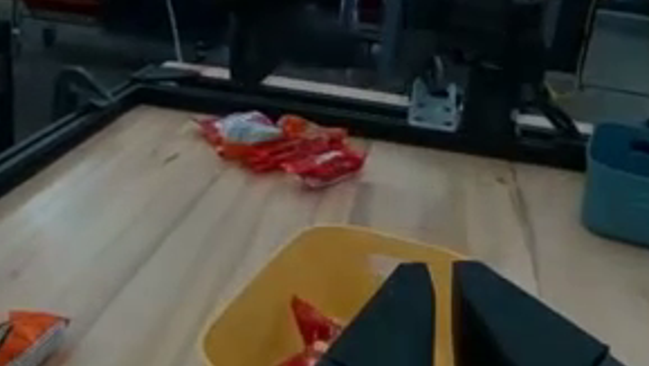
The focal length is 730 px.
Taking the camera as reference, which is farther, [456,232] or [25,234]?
[456,232]

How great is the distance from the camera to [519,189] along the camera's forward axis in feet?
2.15

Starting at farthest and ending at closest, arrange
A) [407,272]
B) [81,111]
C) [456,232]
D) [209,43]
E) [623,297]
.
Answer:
[209,43], [81,111], [456,232], [623,297], [407,272]

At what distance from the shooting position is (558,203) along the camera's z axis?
637mm

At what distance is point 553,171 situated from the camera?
710 millimetres

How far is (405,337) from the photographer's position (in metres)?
0.08

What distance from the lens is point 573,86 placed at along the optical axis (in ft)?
11.99

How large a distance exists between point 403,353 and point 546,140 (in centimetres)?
69.1

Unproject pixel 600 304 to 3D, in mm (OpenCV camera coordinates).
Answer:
(186, 81, 479)

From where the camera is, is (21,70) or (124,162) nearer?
(124,162)

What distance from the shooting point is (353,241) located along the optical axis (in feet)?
1.30

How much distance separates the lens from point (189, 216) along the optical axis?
1.781 feet

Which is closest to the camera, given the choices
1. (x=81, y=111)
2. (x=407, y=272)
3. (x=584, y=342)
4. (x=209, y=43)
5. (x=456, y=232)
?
(x=584, y=342)

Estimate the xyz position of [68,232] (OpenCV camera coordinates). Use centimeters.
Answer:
(-17.3, 3.3, 50.3)

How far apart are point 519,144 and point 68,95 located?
44.5cm

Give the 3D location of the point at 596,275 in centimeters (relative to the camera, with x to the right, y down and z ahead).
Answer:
(19.7, 6.7, 51.7)

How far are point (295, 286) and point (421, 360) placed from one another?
310 mm

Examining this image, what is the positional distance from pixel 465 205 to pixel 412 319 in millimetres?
540

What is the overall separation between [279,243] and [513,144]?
31.2 centimetres

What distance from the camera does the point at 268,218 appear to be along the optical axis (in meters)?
0.55

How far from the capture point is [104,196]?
1.841 ft

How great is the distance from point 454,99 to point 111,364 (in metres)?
0.50

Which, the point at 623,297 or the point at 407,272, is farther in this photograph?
the point at 623,297
